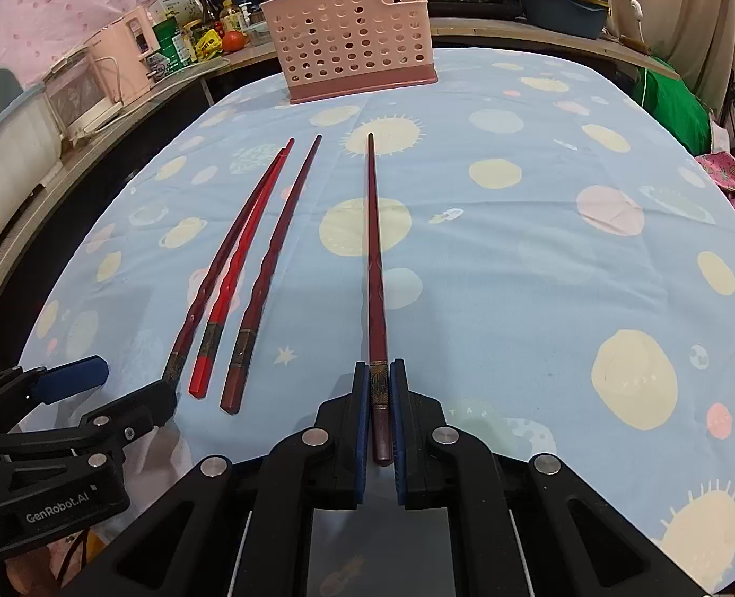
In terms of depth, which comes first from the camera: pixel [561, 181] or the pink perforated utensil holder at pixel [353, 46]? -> Pixel [561, 181]
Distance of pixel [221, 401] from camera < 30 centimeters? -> Yes
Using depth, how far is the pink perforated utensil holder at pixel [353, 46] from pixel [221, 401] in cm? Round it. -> 37 centimeters
